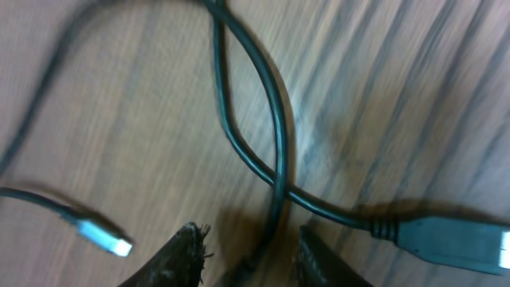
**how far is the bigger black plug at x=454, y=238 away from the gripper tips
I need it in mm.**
64 millimetres

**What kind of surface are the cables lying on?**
They are lying on a brown surface with a wood-grain look.

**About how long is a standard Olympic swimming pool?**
50 metres

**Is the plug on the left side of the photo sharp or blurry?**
Blurry

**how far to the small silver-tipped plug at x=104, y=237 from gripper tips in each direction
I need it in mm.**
left: 77 millimetres, down: 29 millimetres, forward: 28 millimetres

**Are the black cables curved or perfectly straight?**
Curved

